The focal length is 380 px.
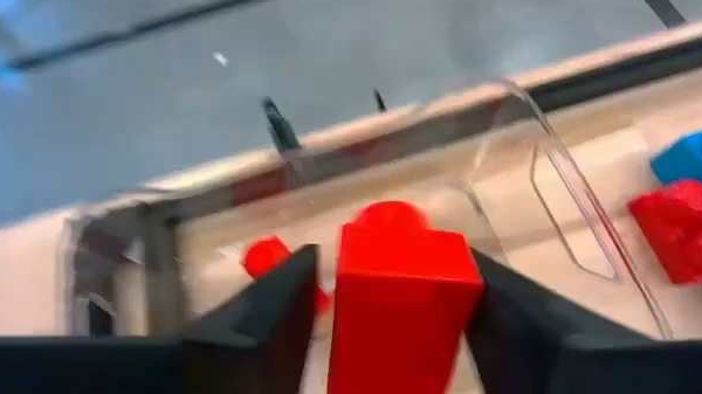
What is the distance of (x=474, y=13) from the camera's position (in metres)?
1.443

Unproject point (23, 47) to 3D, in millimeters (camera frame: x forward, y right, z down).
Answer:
(1655, -1434, -657)

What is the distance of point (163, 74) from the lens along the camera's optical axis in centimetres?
151.1

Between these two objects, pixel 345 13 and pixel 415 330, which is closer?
pixel 415 330

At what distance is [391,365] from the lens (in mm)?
87

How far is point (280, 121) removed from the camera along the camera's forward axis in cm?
29.3

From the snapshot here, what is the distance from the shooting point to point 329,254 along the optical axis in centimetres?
28.3

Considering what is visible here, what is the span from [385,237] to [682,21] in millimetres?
1815

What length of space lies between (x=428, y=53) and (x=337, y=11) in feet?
1.392

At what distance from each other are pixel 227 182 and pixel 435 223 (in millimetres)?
162

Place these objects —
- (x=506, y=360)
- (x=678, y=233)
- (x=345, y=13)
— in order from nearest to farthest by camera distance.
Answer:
(x=506, y=360)
(x=678, y=233)
(x=345, y=13)

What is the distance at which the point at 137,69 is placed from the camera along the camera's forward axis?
5.038 feet

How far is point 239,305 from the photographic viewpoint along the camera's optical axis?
6.9 cm

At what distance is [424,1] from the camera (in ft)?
4.888

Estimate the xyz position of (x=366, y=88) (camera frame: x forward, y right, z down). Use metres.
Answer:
(1.369, 0.057, -0.393)

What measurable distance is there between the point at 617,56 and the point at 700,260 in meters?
0.168

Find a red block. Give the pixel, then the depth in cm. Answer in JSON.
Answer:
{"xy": [399, 299], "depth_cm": 7.9}

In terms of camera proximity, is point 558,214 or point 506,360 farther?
point 558,214
